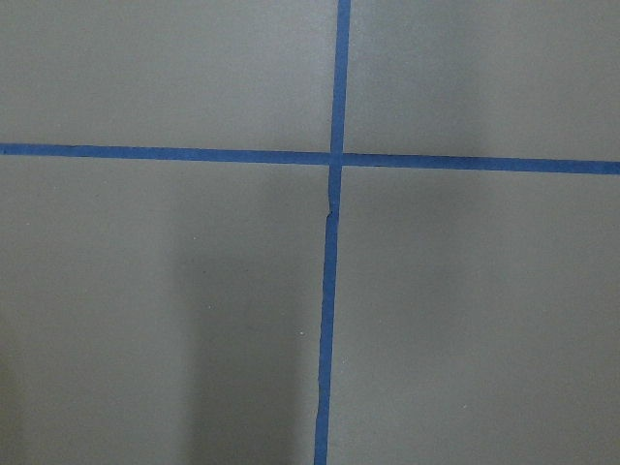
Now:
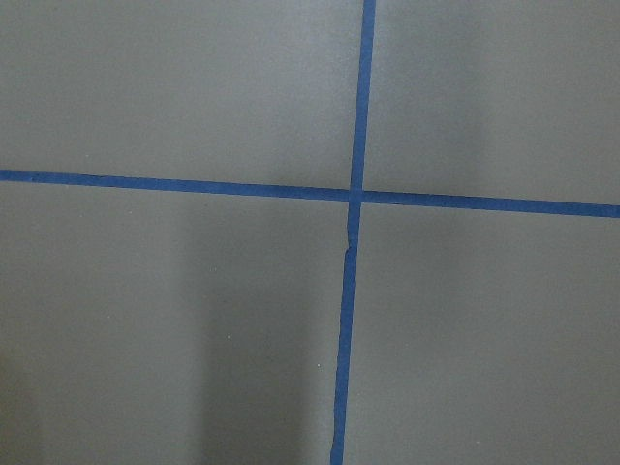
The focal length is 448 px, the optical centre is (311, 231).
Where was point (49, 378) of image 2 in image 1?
[28, 354]
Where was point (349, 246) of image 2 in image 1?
[330, 211]
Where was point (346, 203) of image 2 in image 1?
[326, 167]
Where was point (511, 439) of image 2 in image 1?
[499, 403]
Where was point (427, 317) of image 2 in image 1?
[412, 281]
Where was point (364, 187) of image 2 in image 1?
[345, 149]
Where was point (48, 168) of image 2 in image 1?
[20, 139]
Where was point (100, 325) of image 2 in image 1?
[77, 298]
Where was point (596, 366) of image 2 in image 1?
[585, 327]
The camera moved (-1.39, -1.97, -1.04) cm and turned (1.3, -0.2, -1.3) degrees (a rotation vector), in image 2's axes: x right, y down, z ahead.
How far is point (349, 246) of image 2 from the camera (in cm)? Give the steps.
In image 1: (330, 211)
Lens distortion: small
Corrected for the turn = (330, 211) rotated by (-1.3, 0.2, 1.3) degrees = (332, 222)
Shift in y = 222 - 246 = -24 px
Pixels from centre = 222 - 231 = -9 px
Depth = (focal length * move down - pixels from centre * move ahead) / shift = (448 * (-1.97) - (-9) * (-1.04)) / (-24) = (-882.56 - 9.36) / (-24) = -891.92 / (-24) = 37.2 cm
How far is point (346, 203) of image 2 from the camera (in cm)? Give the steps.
In image 1: (326, 167)
Lens distortion: small
Corrected for the turn = (326, 167) rotated by (-1.3, 0.2, 1.3) degrees = (329, 178)
Shift in y = 178 - 203 = -25 px
Pixels from centre = 178 - 231 = -53 px
Depth = (focal length * move down - pixels from centre * move ahead) / shift = (448 * (-1.97) - (-53) * (-1.04)) / (-25) = (-882.56 - 55.12) / (-25) = -937.68 / (-25) = 37.5 cm
